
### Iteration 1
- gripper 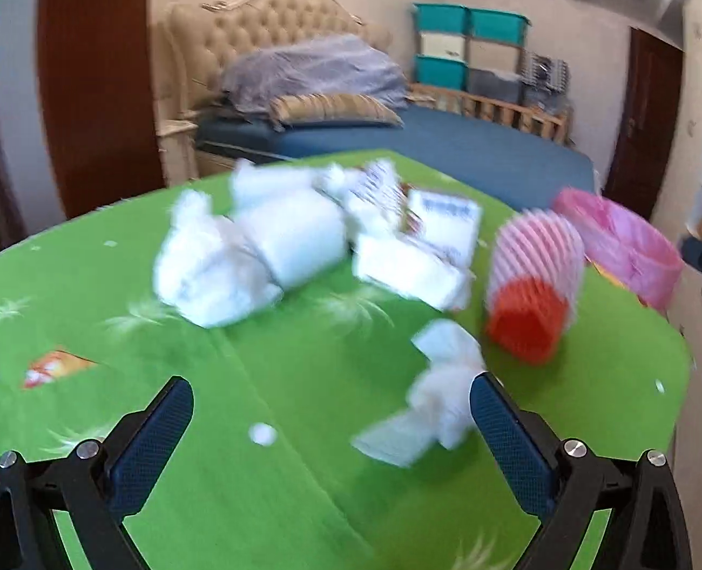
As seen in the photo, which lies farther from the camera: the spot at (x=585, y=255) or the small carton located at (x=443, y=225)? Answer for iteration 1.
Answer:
My answer is the spot at (x=585, y=255).

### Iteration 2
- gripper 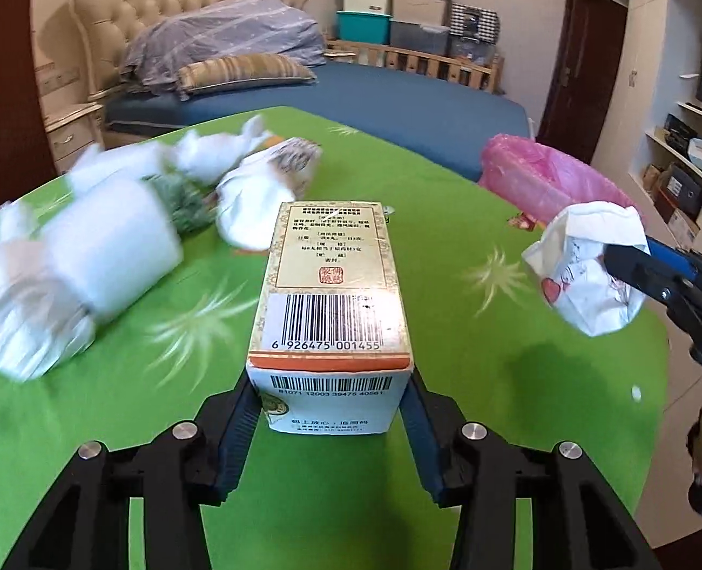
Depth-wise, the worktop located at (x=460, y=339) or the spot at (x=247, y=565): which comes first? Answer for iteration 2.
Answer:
The spot at (x=247, y=565) is closest.
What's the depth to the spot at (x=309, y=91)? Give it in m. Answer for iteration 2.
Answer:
Roughly 1.113 meters.

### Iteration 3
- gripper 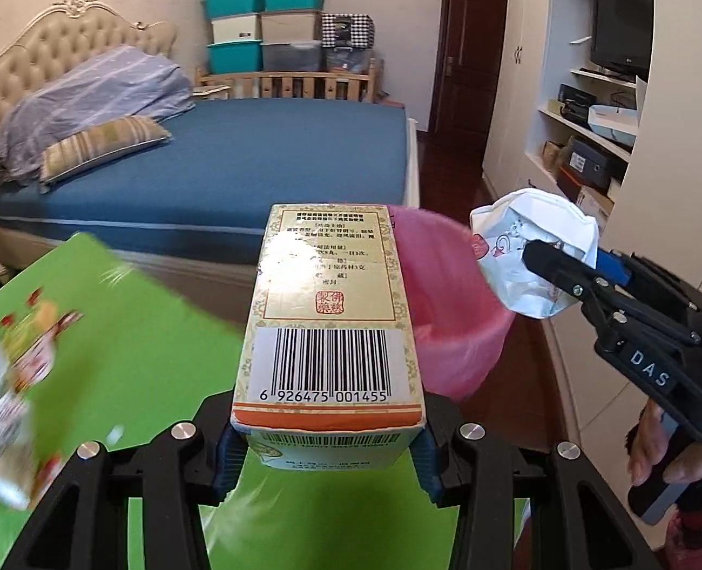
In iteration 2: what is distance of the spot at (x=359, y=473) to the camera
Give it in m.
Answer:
Looks like 0.118 meters.

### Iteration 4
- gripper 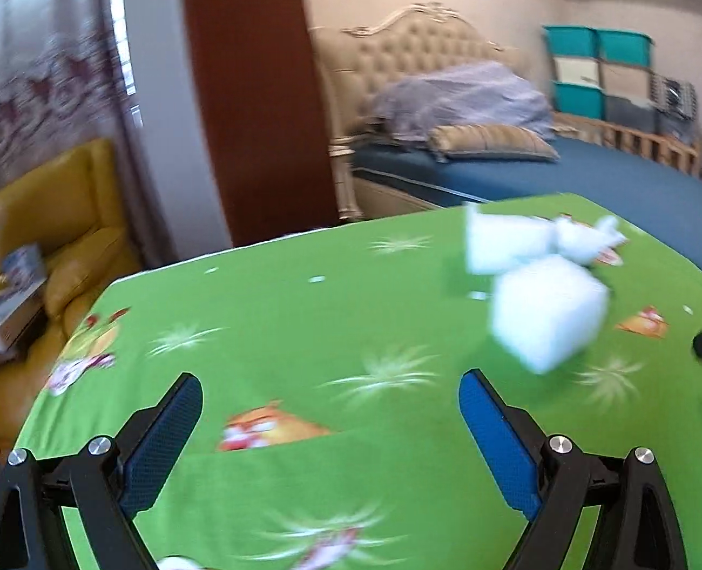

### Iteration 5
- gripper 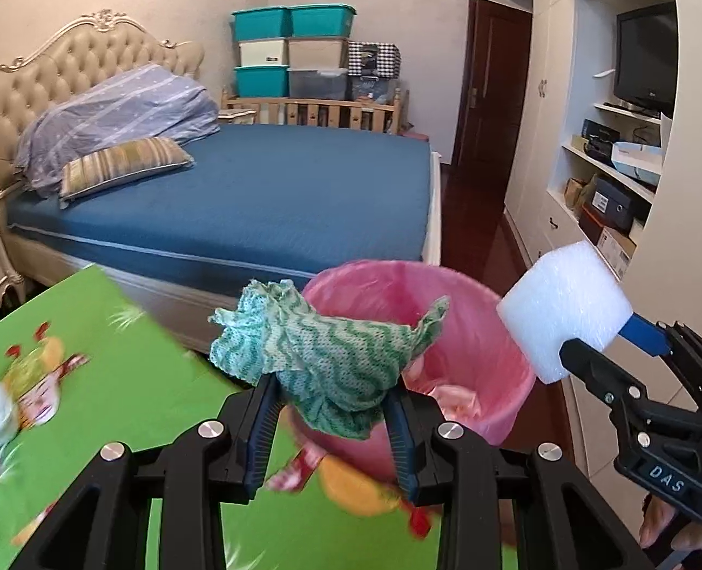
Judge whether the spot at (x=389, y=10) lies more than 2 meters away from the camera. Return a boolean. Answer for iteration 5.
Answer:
True
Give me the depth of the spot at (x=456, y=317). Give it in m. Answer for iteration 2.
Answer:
The camera is 0.183 meters from the spot at (x=456, y=317).

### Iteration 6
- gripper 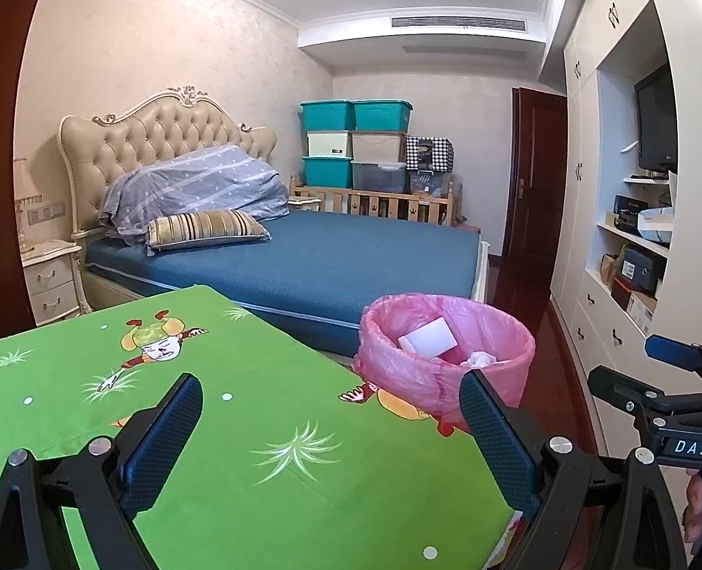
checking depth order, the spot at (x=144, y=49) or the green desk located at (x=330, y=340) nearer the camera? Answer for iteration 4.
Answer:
The green desk located at (x=330, y=340) is nearer the lens.
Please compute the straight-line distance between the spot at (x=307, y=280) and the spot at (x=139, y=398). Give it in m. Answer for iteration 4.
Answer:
Straight line: 0.208 meters.
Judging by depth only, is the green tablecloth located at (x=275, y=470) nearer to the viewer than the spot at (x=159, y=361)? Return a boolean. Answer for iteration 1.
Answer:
True
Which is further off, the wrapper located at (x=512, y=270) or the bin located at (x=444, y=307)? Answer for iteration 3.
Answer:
The bin is further away.
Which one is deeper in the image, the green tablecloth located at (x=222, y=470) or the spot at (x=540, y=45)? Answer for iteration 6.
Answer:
The farther one is the spot at (x=540, y=45).
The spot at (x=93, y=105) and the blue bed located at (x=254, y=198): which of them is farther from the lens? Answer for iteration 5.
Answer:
Probably the spot at (x=93, y=105).
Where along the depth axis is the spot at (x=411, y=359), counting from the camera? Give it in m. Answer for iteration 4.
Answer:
The spot at (x=411, y=359) sits about 0.238 meters away.
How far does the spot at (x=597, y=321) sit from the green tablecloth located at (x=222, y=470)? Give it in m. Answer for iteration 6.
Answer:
Around 1.776 meters.
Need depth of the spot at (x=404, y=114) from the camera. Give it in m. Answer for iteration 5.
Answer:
Looks like 3.200 meters.
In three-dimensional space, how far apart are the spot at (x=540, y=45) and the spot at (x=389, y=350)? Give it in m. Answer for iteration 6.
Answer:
Somewhere around 3.604 meters.
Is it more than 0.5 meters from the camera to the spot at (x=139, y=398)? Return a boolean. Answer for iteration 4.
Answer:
False
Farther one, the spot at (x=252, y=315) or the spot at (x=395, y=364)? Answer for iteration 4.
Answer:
I'd go with the spot at (x=252, y=315).
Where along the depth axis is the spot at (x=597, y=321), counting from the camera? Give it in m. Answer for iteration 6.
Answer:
Roughly 1.354 meters from the viewpoint.
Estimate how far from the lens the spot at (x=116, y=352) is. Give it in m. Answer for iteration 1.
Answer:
Somewhere near 0.192 meters.
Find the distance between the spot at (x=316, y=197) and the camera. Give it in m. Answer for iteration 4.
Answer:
That's 0.758 meters.
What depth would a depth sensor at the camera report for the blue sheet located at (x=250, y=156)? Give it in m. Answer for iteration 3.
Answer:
0.951 meters, roughly.
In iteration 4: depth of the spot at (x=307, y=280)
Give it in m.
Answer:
0.354 meters or so.
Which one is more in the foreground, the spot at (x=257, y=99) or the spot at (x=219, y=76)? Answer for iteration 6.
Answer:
Closer: the spot at (x=219, y=76)
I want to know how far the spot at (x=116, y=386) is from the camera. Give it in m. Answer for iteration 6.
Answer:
It's roughly 0.283 meters from the lens.
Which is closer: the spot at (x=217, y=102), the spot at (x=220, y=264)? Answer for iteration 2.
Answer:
Looks like the spot at (x=220, y=264).
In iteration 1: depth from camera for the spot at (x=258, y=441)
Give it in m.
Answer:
0.159 meters from the camera.
